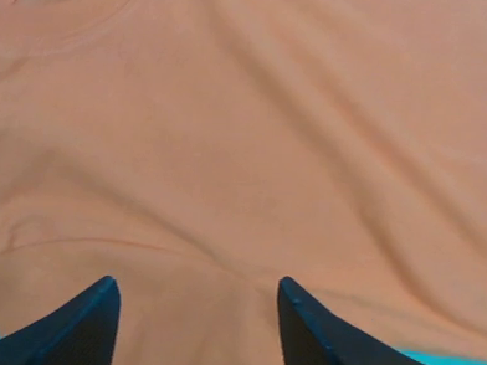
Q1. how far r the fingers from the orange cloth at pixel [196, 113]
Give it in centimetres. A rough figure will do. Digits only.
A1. 15

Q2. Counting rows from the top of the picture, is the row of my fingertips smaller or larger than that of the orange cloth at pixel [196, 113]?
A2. larger

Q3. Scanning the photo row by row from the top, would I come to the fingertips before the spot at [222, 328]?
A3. yes

